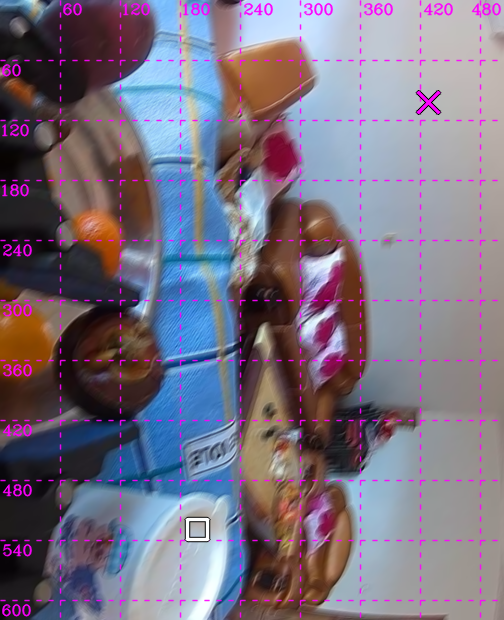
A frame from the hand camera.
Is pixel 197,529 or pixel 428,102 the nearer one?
Pixel 197,529
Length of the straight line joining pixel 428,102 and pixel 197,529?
266.9 cm
